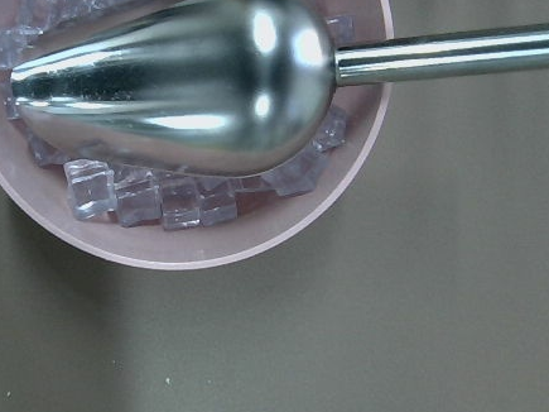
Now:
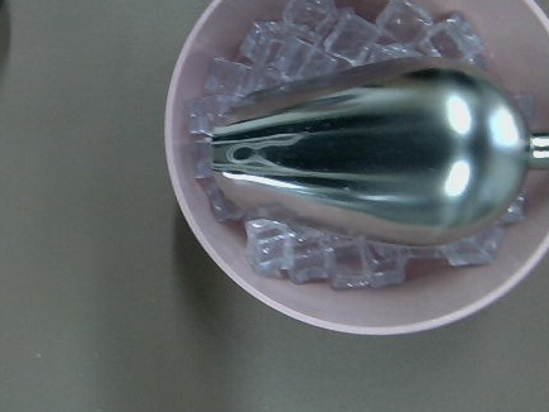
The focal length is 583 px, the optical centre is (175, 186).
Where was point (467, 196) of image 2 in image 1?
[276, 116]
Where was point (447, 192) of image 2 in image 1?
[256, 114]
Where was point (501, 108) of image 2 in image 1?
[306, 23]
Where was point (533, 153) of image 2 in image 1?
[338, 68]
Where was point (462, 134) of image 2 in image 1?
[266, 52]
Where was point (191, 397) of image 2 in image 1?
[38, 357]
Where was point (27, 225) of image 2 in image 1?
out of view
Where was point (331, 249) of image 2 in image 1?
[156, 187]
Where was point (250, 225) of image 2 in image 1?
[68, 167]
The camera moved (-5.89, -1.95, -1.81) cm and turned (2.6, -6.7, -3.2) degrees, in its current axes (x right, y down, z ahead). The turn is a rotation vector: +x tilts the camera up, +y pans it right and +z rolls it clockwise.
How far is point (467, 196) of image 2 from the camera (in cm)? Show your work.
Match in image 1: (276, 116)
Lens distortion: small
Without the rotation = (276, 116) rotated by (-2.6, 6.7, 3.2) degrees = (351, 149)
Parallax in x = 351 - 467 = -116 px
Pixels from centre = 351 - 175 = 176 px
Depth = (focal length * move right - pixels from centre * move ahead) / parallax = (583 * (-5.89) - 176 * (-1.81)) / (-116) = (-3433.87 - (-318.56)) / (-116) = -3115.31 / (-116) = 26.9 cm
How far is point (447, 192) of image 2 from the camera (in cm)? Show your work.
Match in image 1: (256, 114)
Lens distortion: small
Without the rotation = (256, 114) rotated by (-2.6, 6.7, 3.2) degrees = (330, 146)
Parallax in x = 330 - 447 = -117 px
Pixels from centre = 330 - 175 = 155 px
Depth = (focal length * move right - pixels from centre * move ahead) / parallax = (583 * (-5.89) - 155 * (-1.81)) / (-117) = (-3433.87 - (-280.55)) / (-117) = -3153.32 / (-117) = 27.0 cm
